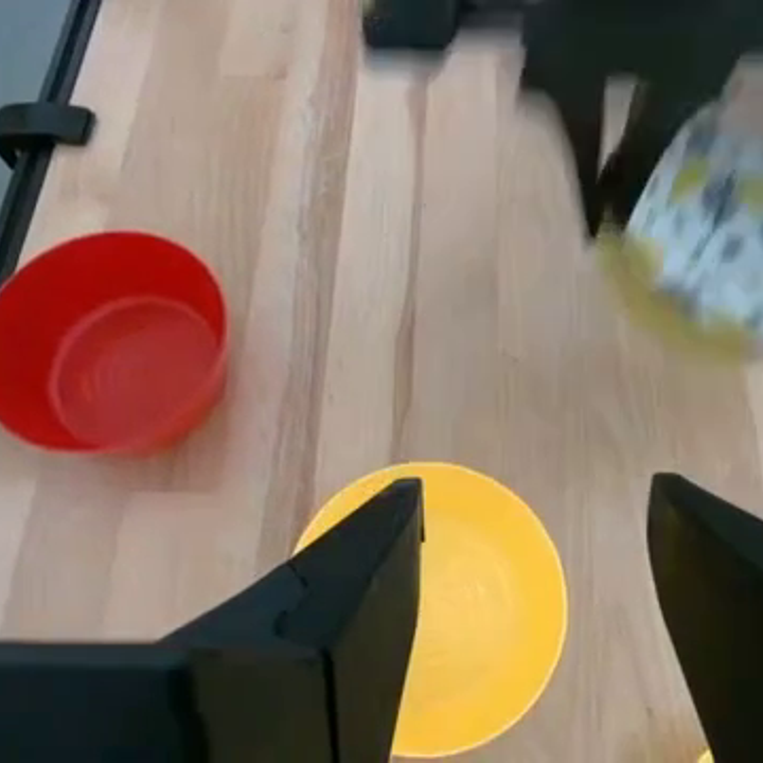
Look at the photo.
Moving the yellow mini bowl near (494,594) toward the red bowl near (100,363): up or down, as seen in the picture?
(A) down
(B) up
(B)
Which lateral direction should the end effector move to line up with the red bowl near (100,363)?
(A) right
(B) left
(B)
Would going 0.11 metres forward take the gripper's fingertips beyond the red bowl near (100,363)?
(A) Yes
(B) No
(B)
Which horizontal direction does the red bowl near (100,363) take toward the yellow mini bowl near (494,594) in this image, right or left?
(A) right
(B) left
(A)
